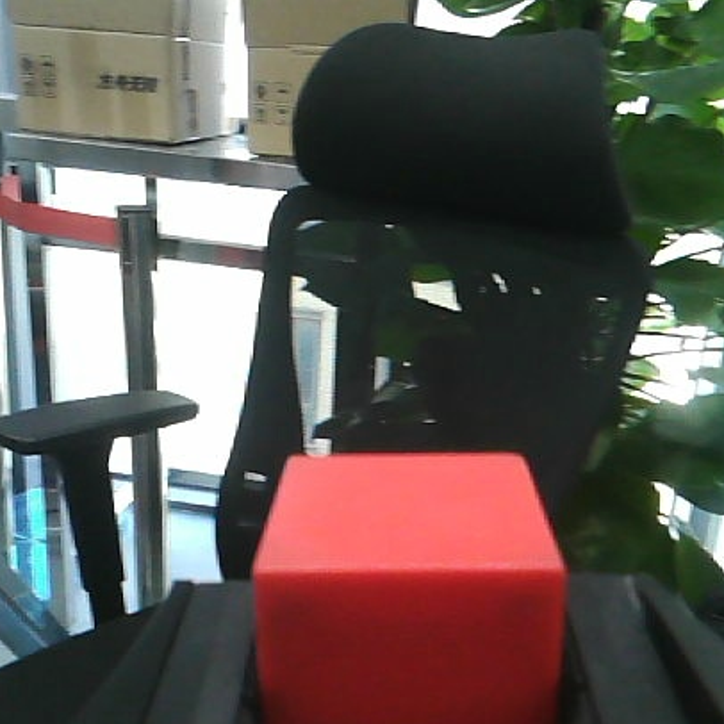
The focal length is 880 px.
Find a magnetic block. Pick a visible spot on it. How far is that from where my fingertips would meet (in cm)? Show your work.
Where the fingertips would meet: at (400, 614), depth ≈ 12.0 cm
Magnetic block: at (411, 621), depth ≈ 8.8 cm
Ahead = object depth - fingertip depth = 8.8 - 12.0 = -3.2 cm
Right of the fingertips ≈ 0.1 cm
Down from the fingertips ≈ -0.7 cm
Straight-line distance = sqrt(ahead^2 + right^2 + down^2) = sqrt((-3.2)^2 + 0.1^2 + (-0.7)^2) = 3.3 cm
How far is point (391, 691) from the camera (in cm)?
9.1
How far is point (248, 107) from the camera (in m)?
1.334
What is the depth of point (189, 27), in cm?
138.1
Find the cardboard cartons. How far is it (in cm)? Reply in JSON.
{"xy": [122, 72], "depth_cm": 135.9}
